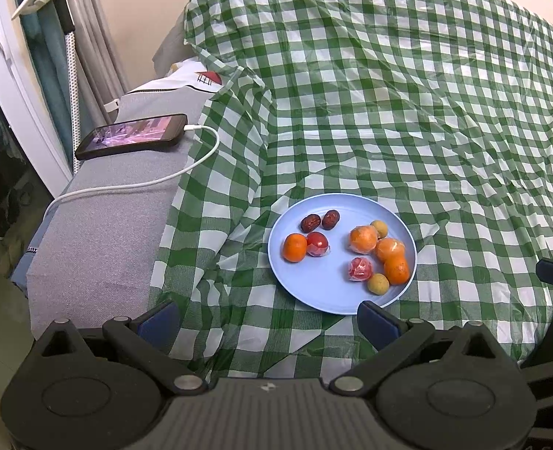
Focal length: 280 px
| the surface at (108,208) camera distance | 0.24 m |
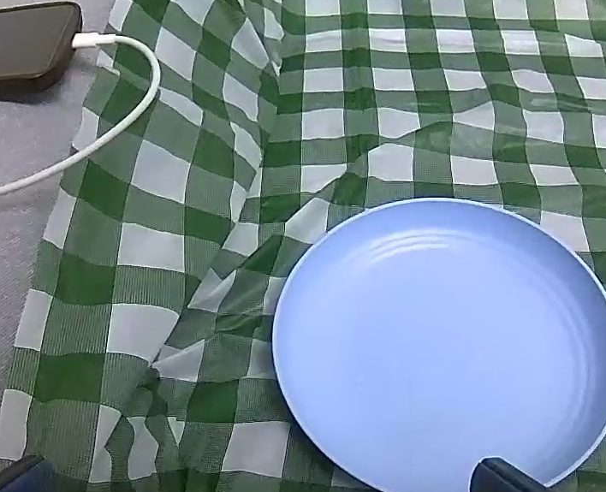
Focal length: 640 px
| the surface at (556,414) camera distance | 0.32 m |
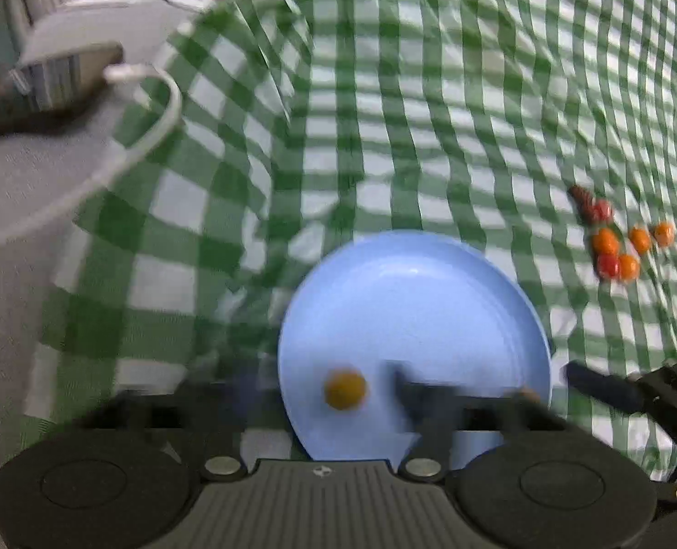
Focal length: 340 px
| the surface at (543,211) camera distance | 0.33 m |
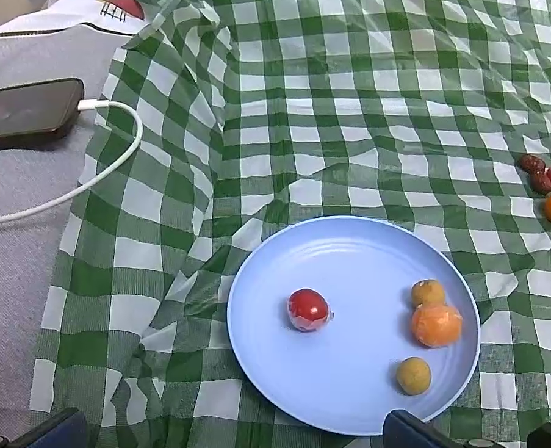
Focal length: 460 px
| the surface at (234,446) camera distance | 0.28 m |
